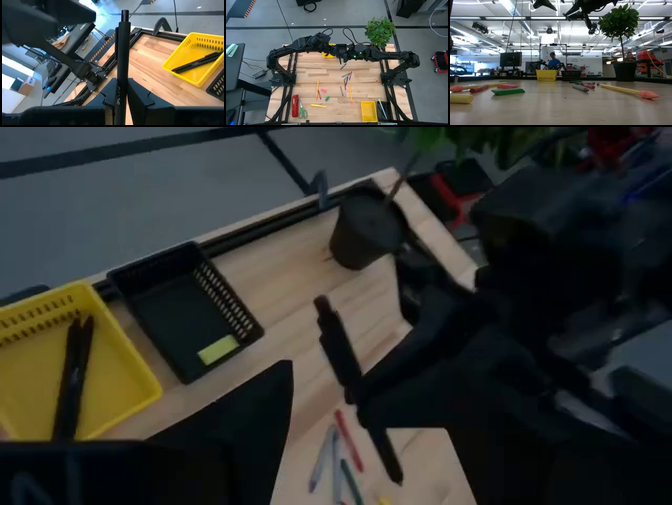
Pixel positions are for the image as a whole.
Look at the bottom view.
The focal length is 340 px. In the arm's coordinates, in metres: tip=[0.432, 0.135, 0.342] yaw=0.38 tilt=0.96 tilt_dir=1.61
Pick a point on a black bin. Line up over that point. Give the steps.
Black bin: at (174, 295)
Spot straight below the gripper: (215, 478)
Error right in the image ≈ -0.091 m
Error up in the image ≈ 0.213 m
Image right, in the arm's axes = (cos(yaw), sin(yaw)) = (cos(0.38), sin(0.38)) = (0.929, 0.371)
Image up, in the arm's axes = (-sin(yaw), cos(yaw)) = (-0.371, 0.929)
Move = error right × image right + error up × image up = -0.091 × (0.929, 0.371) + 0.213 × (-0.371, 0.929) = (-0.164, 0.164) m
New position = tip + move = (0.432, 0.135) + (-0.164, 0.164) = (0.268, 0.299) m
Distance to move = √((-0.164)² + 0.164²) = 0.232 m
Lined up before the move (within 0.02 m)? 0.232 ≥ 0.02, so no
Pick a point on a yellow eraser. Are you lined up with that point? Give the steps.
Yellow eraser: at (219, 349)
Spot straight below the gripper: (215, 478)
Error right in the image ≈ -0.023 m
Error up in the image ≈ 0.147 m
Image right, in the arm's axes = (cos(yaw), sin(yaw)) = (cos(0.38), sin(0.38)) = (0.929, 0.371)
Image up, in the arm's axes = (-sin(yaw), cos(yaw)) = (-0.371, 0.929)
Move = error right × image right + error up × image up = -0.023 × (0.929, 0.371) + 0.147 × (-0.371, 0.929) = (-0.076, 0.128) m
New position = tip + move = (0.432, 0.135) + (-0.076, 0.128) = (0.356, 0.263) m
Distance to move = √((-0.076)² + 0.128²) = 0.149 m
Lined up (within 0.02 m)? 0.149 ≥ 0.02, so no
